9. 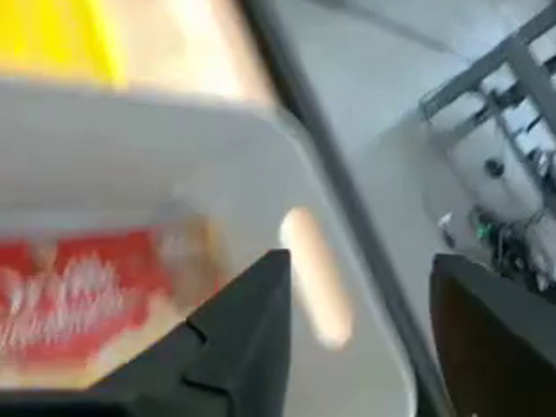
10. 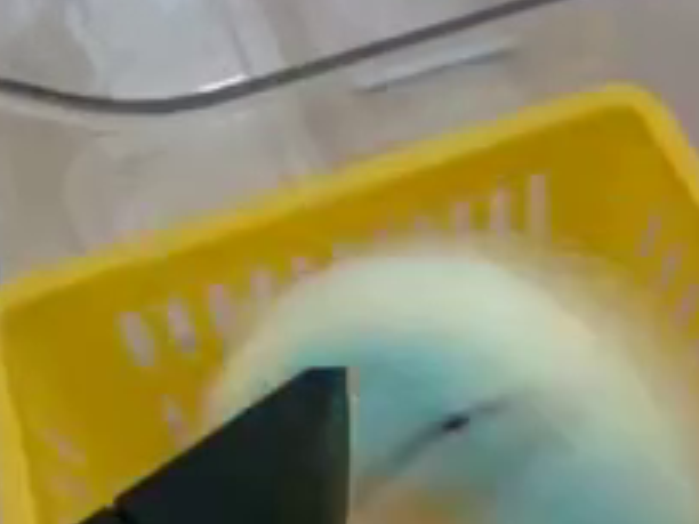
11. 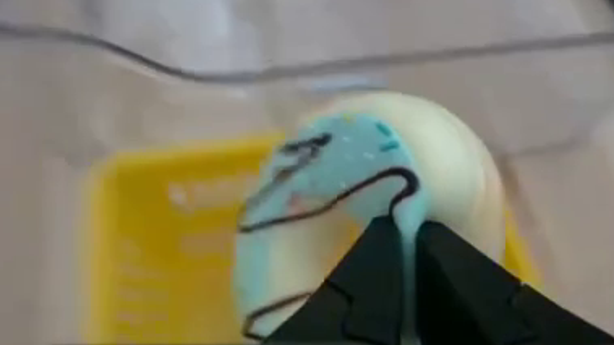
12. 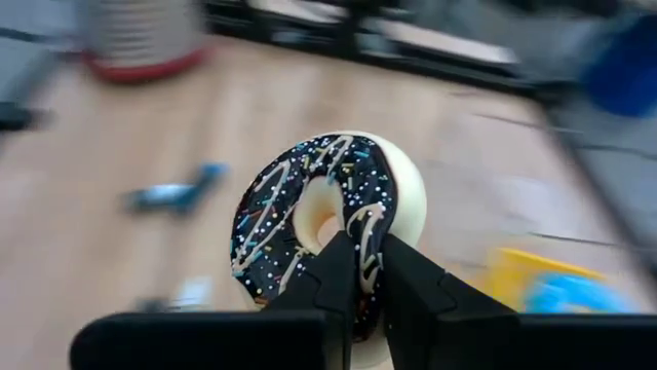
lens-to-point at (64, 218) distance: 28 cm
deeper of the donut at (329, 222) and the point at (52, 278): The point at (52, 278)
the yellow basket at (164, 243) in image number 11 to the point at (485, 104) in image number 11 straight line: 16 cm
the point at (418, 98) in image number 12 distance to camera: 52 cm
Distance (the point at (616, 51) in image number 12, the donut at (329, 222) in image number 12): 328 cm
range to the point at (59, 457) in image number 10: 16 cm
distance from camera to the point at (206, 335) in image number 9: 7 cm
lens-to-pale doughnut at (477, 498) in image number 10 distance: 14 cm
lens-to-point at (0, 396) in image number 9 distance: 4 cm
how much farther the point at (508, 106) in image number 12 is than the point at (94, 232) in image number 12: 30 cm
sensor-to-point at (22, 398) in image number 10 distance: 16 cm
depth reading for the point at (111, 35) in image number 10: 27 cm
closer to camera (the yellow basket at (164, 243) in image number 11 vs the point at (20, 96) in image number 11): The yellow basket at (164, 243) in image number 11
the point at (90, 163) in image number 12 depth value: 31 cm
